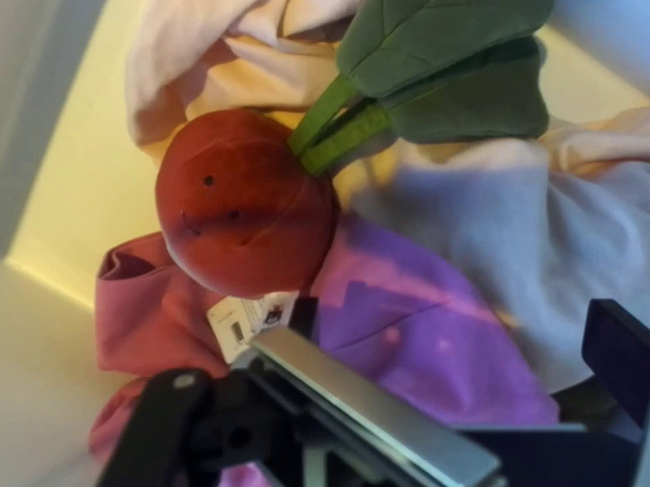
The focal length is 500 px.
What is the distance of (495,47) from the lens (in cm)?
19.6

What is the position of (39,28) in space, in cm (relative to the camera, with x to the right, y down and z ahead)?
(-14.0, -10.6, 25.7)

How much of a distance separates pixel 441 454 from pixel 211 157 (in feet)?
0.462

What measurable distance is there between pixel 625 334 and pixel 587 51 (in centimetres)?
15.5

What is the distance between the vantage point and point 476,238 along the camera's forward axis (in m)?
0.193

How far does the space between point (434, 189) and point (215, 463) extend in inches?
5.44

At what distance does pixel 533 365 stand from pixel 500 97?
0.357 ft

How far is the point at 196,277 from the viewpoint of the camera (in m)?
0.207

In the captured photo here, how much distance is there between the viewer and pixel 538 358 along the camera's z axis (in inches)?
7.30

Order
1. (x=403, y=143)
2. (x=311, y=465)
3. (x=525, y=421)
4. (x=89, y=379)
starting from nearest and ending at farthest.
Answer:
(x=311, y=465) → (x=525, y=421) → (x=403, y=143) → (x=89, y=379)

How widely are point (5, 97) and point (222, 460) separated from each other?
244mm

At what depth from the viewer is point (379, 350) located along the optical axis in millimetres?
199

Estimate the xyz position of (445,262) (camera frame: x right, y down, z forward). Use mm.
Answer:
(48, 7, 193)

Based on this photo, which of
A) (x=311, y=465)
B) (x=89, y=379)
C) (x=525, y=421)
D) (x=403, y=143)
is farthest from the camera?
(x=89, y=379)

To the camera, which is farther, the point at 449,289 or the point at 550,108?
the point at 550,108

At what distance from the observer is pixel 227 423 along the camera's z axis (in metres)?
0.109

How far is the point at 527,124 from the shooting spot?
0.206 m

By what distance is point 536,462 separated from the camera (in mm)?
83

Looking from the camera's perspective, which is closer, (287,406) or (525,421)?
(287,406)

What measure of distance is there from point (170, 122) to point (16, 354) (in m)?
0.140

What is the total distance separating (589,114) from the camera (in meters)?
0.236

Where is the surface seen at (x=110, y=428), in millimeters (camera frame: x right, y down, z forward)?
(-100, 87, 240)

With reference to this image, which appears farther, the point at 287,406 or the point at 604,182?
the point at 604,182
